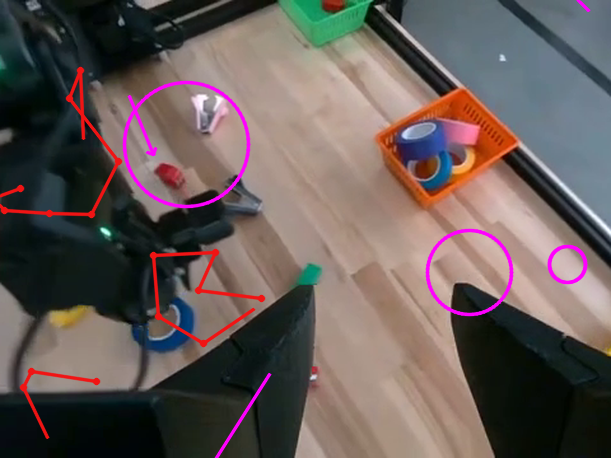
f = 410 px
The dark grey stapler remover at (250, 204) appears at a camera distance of 20.9 inches.
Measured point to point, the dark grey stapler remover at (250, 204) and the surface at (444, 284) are 10.3 inches apart.
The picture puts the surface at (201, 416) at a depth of 1.7 inches.
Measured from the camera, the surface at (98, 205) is 10.5 inches away.
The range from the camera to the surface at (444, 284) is 19.1 inches.
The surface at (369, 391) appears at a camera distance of 17.4 inches.
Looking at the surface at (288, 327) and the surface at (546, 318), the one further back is the surface at (546, 318).
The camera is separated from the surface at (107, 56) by 25.2 inches.
